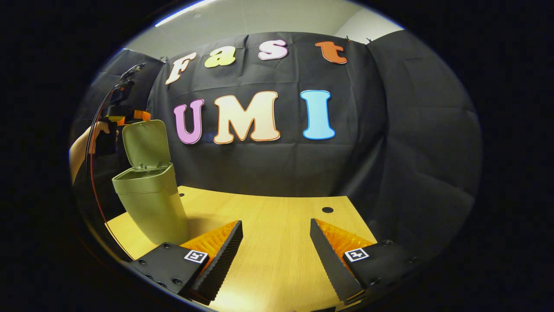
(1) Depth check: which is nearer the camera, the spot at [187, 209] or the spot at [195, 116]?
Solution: the spot at [187, 209]
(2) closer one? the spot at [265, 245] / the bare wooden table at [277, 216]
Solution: the spot at [265, 245]
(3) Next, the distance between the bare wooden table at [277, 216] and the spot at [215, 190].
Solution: 50.3 cm
